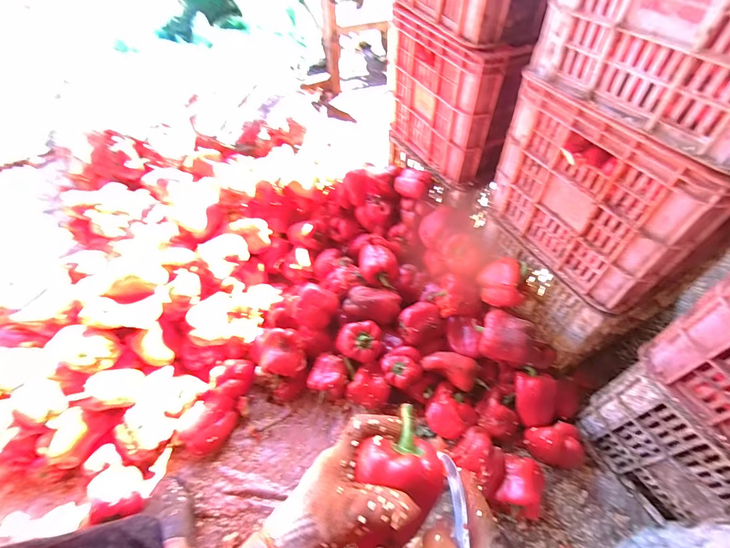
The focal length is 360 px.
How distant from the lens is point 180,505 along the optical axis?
69.6cm

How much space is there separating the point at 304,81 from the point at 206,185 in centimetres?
80.7

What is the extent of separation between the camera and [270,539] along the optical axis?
307 mm

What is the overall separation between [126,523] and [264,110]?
1.282m

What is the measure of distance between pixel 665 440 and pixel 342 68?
2026 mm

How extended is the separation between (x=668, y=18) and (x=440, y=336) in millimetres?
644

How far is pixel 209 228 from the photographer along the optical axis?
3.044 feet

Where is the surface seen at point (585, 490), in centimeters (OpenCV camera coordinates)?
(44.4, 43.6, 72.2)

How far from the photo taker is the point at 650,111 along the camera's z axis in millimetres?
446

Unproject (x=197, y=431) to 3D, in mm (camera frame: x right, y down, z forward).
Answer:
(-355, 333, 760)

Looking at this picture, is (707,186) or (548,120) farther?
(548,120)

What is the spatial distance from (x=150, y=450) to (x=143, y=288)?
344 mm

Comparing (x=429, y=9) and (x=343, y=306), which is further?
(x=343, y=306)

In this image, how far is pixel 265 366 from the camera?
0.789m

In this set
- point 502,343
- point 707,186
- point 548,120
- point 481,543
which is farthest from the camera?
point 502,343

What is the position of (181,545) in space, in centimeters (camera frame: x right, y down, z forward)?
(-32.1, 47.5, 62.8)

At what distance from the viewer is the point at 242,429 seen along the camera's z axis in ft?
2.640

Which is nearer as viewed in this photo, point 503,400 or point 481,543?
point 481,543

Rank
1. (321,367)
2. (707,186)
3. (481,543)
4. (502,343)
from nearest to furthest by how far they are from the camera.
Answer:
(481,543) → (707,186) → (502,343) → (321,367)

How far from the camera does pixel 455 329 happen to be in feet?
2.749

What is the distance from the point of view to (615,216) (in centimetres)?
54.5

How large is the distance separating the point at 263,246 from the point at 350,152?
68.4 cm

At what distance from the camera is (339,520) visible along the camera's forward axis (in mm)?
301
